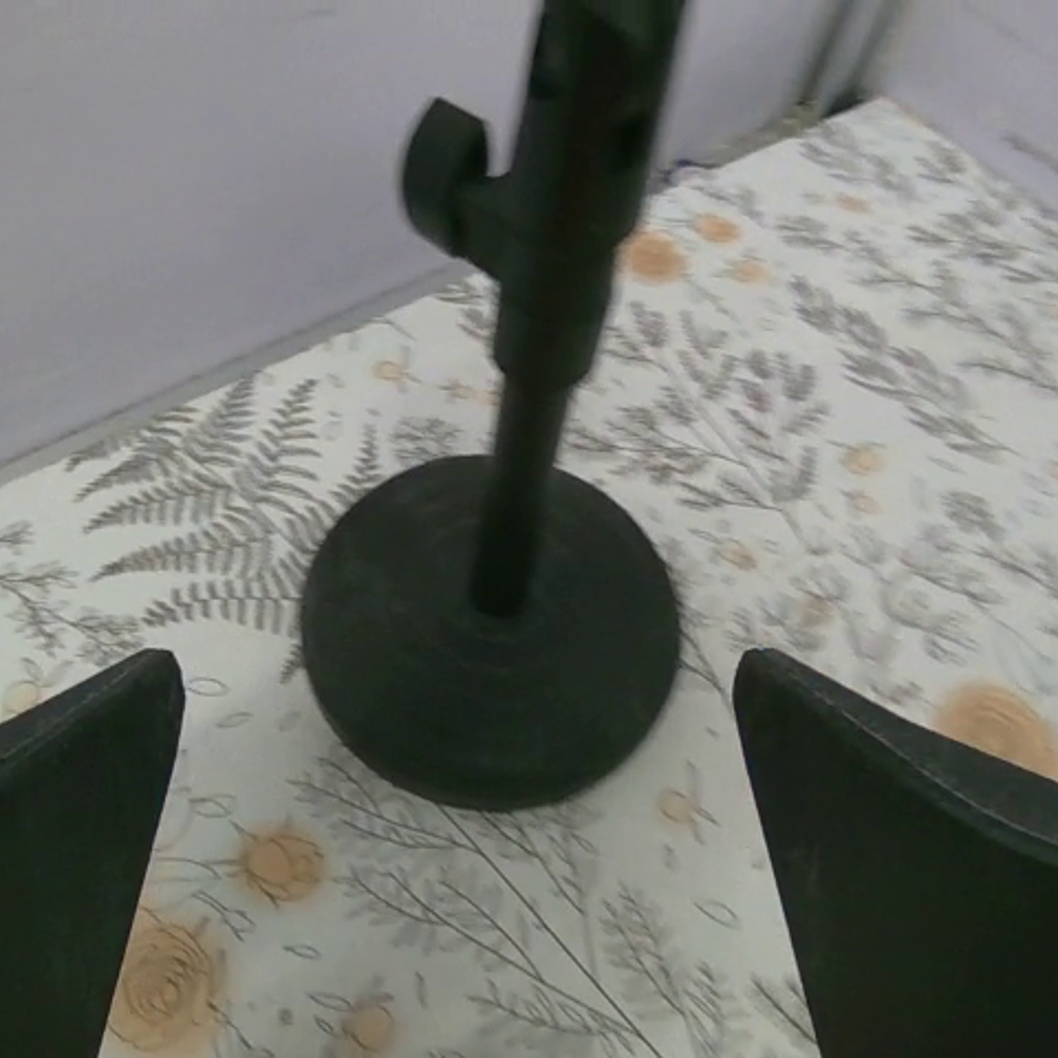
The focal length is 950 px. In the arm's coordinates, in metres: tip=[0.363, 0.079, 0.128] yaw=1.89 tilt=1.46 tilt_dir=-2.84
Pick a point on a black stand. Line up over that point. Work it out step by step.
Black stand: at (490, 618)
Going straight down, the gripper lands at: (417, 860)
Gap right in the picture ~ 0.017 m
Gap up in the picture ~ 0.062 m
Picture right, in the arm's axes = (cos(yaw), sin(yaw)) = (cos(1.89), sin(1.89)) = (-0.314, 0.949)
Picture up, in the arm's axes = (-sin(yaw), cos(yaw)) = (-0.949, -0.314)
Move = gap right * picture right + gap up * picture up = 0.017 * (-0.314, 0.949) + 0.062 * (-0.949, -0.314) = (-0.064, -0.003) m
New position = tip + move = (0.363, 0.079) + (-0.064, -0.003) = (0.299, 0.076) m
Length of the move = sqrt((-0.064)**2 + (-0.003)**2) = 0.064 m
Lined up before the move (within 0.02 m)? 0.064 >= 0.02, so no
